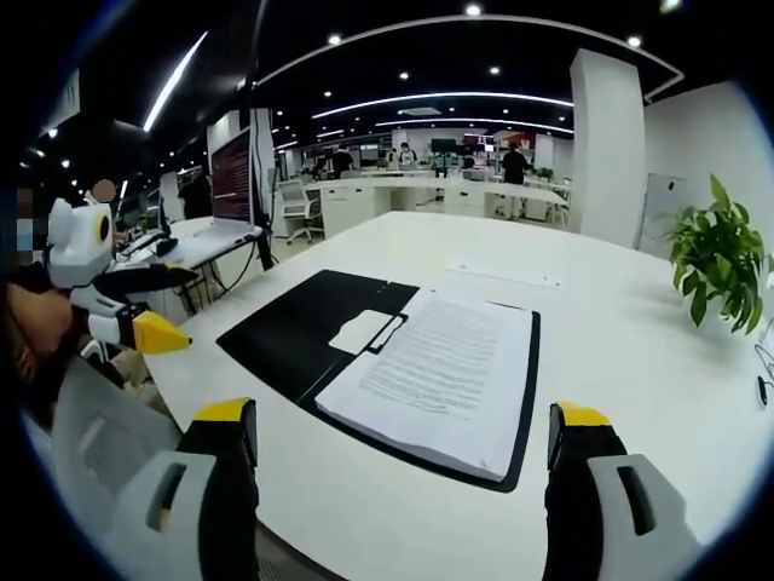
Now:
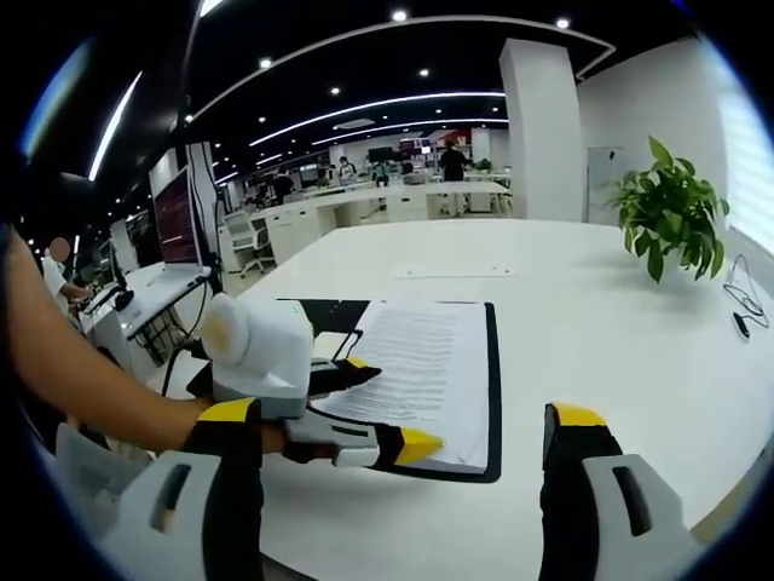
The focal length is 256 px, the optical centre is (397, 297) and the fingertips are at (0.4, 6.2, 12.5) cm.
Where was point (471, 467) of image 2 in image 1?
[490, 473]
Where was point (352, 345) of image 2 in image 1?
[395, 328]
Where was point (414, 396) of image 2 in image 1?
[450, 391]
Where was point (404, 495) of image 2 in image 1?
[420, 488]
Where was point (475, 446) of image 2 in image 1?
[500, 453]
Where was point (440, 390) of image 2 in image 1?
[477, 390]
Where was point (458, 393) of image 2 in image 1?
[494, 397]
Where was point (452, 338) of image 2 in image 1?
[496, 340]
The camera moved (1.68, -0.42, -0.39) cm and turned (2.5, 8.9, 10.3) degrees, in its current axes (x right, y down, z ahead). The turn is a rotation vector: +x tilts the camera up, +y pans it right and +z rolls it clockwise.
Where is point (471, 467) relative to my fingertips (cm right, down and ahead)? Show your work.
Match in image 1: (490, 473)
Lens distortion: too large to triangulate
Depth by eye ≈ 18.8 cm
Right of the camera ≈ 6.7 cm
Down from the camera ≈ 15.5 cm
Offset = (right, down, depth) − fingertips = (6.7, 15.5, 18.8) − (0.4, 6.2, 12.5) = (6.3, 9.3, 6.3) cm
Between the fingers? no
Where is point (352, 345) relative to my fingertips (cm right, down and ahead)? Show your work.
Match in image 1: (395, 328)
Lens distortion: too large to triangulate
Depth by eye ≈ 37.3 cm
Right of the camera ≈ -6.6 cm
Down from the camera ≈ 7.2 cm
Offset = (right, down, depth) − fingertips = (-6.6, 7.2, 37.3) − (0.4, 6.2, 12.5) = (-7.0, 1.0, 24.8) cm
Between the fingers? no
